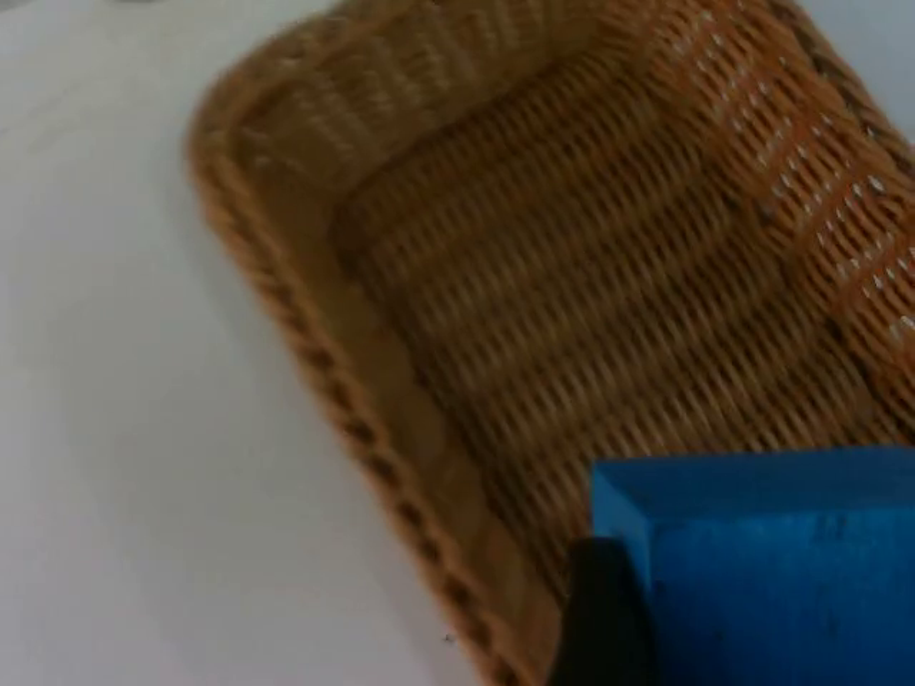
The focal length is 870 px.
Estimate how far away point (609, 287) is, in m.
0.302
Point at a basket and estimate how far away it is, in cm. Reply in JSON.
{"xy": [548, 236], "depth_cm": 30.9}
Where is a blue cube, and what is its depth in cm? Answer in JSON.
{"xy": [774, 560], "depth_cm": 10.0}
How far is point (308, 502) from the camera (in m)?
0.297
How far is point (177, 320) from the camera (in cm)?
32.0
